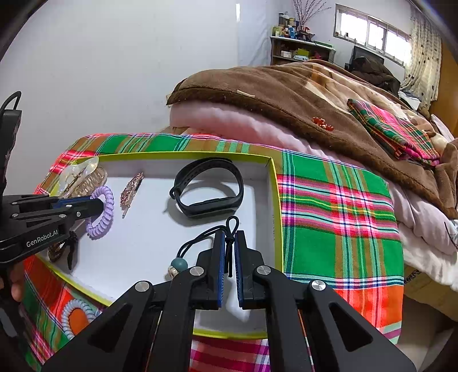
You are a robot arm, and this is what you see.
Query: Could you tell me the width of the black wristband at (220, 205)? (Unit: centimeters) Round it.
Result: 7cm
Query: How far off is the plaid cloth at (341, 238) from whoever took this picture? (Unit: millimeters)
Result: 140mm
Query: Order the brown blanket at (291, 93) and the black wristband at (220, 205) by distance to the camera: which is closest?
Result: The black wristband
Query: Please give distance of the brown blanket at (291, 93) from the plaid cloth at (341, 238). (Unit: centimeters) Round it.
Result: 37cm
